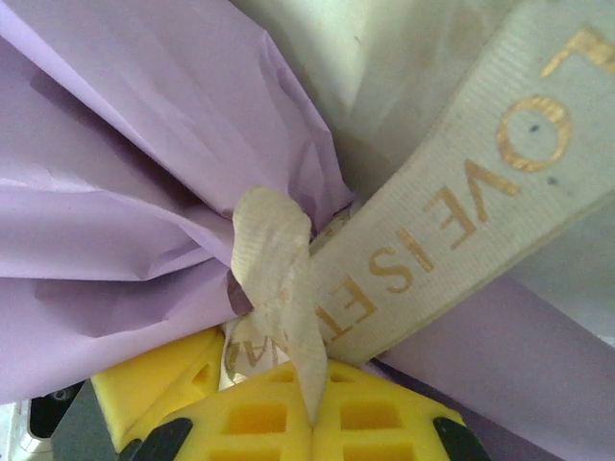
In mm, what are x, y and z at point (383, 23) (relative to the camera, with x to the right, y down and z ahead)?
(16, -45, 79)

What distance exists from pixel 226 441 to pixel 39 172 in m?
0.059

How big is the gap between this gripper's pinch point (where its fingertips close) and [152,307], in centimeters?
4.7

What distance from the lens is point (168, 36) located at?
2.88 inches

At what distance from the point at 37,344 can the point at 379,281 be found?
9.2 cm

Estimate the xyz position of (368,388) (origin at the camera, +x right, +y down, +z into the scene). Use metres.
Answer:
(0.012, 0.030, 0.074)

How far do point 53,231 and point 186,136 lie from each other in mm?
45

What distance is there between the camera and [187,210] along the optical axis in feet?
0.272

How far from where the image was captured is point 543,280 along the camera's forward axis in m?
0.108

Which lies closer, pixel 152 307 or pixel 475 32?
pixel 475 32

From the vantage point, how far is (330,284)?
8.0 centimetres

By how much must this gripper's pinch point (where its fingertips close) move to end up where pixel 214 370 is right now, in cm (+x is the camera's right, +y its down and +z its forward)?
(-2.8, 0.5, 1.8)

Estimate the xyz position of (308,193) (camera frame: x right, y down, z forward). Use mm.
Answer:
(0, -11, 100)

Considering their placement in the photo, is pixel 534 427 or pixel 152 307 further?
pixel 152 307

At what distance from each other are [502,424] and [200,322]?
77mm

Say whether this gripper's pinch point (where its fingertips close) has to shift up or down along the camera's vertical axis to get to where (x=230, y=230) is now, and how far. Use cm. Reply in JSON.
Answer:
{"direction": "up", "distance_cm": 3.6}

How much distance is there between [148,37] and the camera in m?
0.071

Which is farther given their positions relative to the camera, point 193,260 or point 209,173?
point 193,260

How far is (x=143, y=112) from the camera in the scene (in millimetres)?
73

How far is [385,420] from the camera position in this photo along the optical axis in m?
0.070

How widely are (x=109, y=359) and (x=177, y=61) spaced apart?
80 mm

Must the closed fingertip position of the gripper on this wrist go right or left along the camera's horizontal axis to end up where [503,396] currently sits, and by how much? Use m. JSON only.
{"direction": "right", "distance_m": 0.041}

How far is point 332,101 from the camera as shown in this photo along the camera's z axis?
0.102 metres

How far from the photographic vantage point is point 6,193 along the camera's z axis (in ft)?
0.269

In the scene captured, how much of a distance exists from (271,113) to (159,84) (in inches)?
0.95
